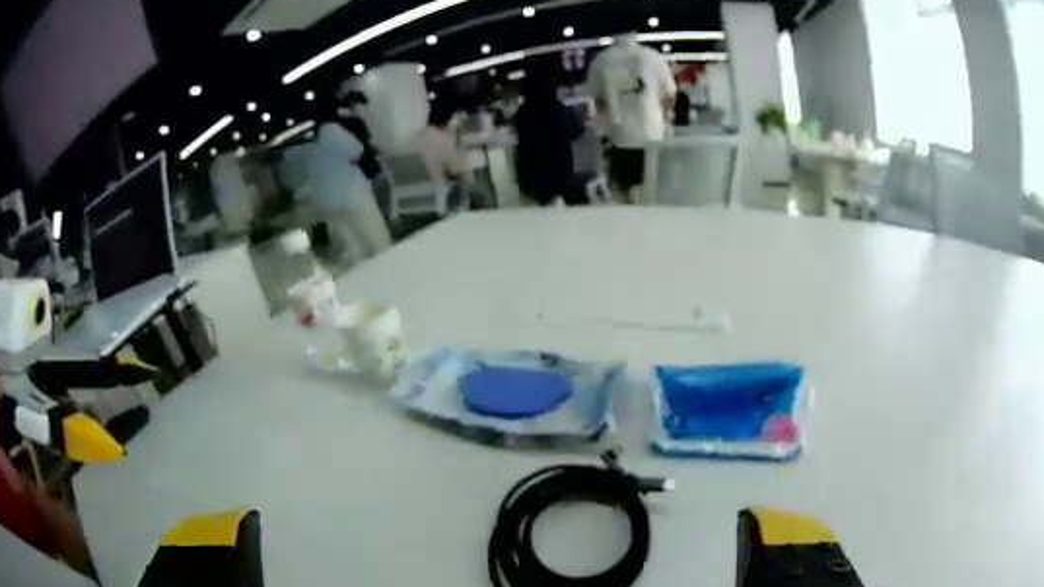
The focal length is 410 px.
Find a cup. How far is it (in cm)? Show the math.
Position in the image: (368, 325)
Endpoints: (346, 346), (402, 337)
Span in the image = sqrt((402 - 346)^2 + (346 - 337)^2) = 57 px
Actual span ≈ 6.1 cm
Distance from the camera = focal length * actual span / span in the image = 410 * 6.1 / 57 = 43.9 cm
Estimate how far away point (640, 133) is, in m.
2.23
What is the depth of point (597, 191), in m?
2.42
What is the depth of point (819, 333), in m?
0.37
